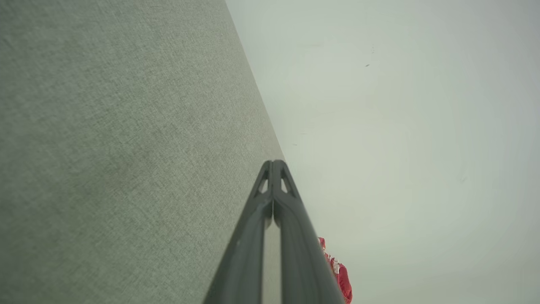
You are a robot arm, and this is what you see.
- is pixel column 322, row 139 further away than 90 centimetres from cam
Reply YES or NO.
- NO
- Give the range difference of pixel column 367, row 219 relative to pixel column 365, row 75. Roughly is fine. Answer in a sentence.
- Along the viewing axis, pixel column 367, row 219 lies beyond pixel column 365, row 75 by 26 centimetres.
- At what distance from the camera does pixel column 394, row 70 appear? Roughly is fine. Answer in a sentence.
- Relative to the camera, pixel column 394, row 70 sits at a depth of 54 centimetres.
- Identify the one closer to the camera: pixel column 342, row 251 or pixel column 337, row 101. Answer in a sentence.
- Between pixel column 337, row 101 and pixel column 342, row 251, the nearer to the camera turns out to be pixel column 337, row 101.
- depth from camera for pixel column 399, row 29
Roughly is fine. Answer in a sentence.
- The distance from the camera to pixel column 399, row 29 is 49 centimetres.
